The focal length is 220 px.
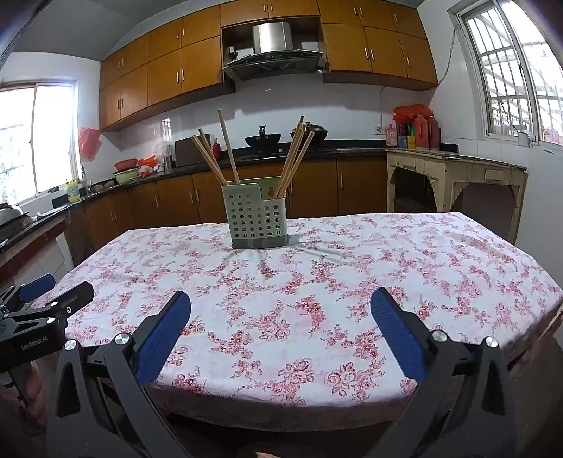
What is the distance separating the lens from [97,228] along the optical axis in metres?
1.321

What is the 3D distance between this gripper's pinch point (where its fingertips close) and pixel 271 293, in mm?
212

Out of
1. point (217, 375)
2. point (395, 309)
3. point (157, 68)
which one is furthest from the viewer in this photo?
point (157, 68)

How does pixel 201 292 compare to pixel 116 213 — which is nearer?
pixel 201 292

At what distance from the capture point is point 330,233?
20.76 inches

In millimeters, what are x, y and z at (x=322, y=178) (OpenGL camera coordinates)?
(316, 383, -1599)

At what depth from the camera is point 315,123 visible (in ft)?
6.432

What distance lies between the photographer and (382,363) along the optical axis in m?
0.186

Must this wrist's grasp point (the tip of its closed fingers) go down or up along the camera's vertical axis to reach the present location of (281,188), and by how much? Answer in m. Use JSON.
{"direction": "up", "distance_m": 0.118}

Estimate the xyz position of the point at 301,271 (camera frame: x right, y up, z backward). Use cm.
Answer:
(3.5, -7.5, -38.0)

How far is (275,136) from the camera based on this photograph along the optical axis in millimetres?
1709

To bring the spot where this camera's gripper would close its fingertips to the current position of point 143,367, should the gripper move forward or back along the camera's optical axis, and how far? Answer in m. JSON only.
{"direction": "back", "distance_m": 0.070}

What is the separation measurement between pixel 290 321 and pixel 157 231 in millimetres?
591

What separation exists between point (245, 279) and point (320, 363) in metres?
0.209

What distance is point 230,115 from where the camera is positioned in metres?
1.977

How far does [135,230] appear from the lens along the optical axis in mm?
685

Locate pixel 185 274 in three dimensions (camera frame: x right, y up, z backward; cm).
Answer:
(-19.1, -9.0, -39.7)

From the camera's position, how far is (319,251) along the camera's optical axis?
0.444m

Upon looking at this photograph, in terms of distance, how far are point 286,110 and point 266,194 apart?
5.920 feet

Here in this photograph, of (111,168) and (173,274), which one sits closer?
(173,274)

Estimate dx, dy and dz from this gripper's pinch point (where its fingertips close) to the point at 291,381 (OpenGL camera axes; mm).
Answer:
(10, -120, -55)

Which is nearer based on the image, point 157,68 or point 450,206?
point 450,206

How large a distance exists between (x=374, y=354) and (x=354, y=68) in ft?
6.595

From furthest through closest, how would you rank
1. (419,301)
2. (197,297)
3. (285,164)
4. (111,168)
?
1. (111,168)
2. (285,164)
3. (197,297)
4. (419,301)

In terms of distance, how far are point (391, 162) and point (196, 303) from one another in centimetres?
154.1

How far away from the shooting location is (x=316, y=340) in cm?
23.4

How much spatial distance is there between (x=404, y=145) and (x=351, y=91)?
0.765 metres
